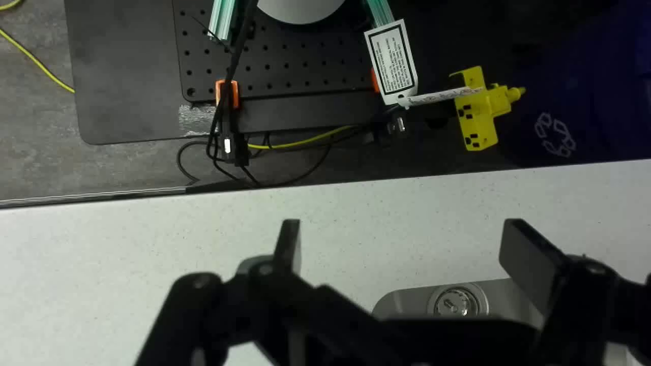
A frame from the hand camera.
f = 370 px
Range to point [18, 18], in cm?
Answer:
around 142.6 centimeters
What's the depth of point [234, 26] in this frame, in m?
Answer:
around 0.510 meters
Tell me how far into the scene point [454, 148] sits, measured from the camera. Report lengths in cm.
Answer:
around 153.3 centimeters
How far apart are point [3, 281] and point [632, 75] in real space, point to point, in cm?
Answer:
around 116.7 centimeters
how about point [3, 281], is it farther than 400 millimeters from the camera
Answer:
yes
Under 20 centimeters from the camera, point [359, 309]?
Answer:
yes
